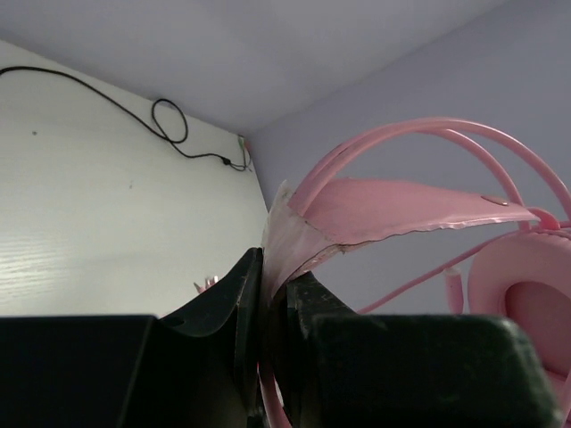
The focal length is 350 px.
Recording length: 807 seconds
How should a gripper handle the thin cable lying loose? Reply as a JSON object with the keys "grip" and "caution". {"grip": "pinch gently", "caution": "avoid sharp bends or pulling hard on the end"}
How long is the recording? The recording is 807 seconds long.
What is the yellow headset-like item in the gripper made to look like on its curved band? It's pink, not yellow, with a plain curved band.
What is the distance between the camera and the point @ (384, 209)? 5.6in.
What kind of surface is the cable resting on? A smooth white surface.
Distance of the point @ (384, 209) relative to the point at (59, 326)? 4.9in.
